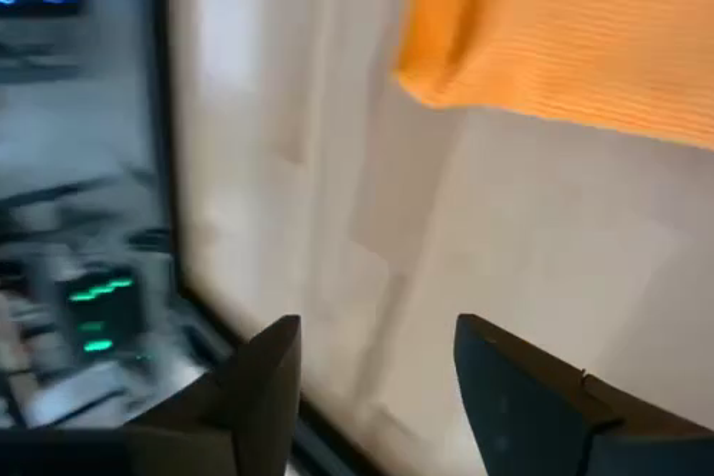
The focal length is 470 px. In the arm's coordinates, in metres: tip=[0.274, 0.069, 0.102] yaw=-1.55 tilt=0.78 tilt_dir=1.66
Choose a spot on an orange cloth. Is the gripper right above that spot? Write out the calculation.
Orange cloth: pixel (663, 69)
Where the gripper would land: (560, 233)
Gap right in the image ≈ 0.022 m
Gap up in the image ≈ 0.060 m
Image right, in the arm's axes = (cos(yaw), sin(yaw)) = (cos(-1.55), sin(-1.55)) = (0.021, -1.000)
Image up, in the arm's axes = (-sin(yaw), cos(yaw)) = (1.000, 0.021)
Move = gap right × image right + gap up × image up = 0.022 × (0.021, -1.000) + 0.060 × (1.000, 0.021) = (0.060, -0.021) m
Goal = tip + move = (0.274, 0.069) + (0.060, -0.021) = (0.334, 0.048) m
Distance to move = √(0.060² + (-0.021)²) = 0.064 m
Lined up (within 0.02 m)? 0.064 ≥ 0.02, so no
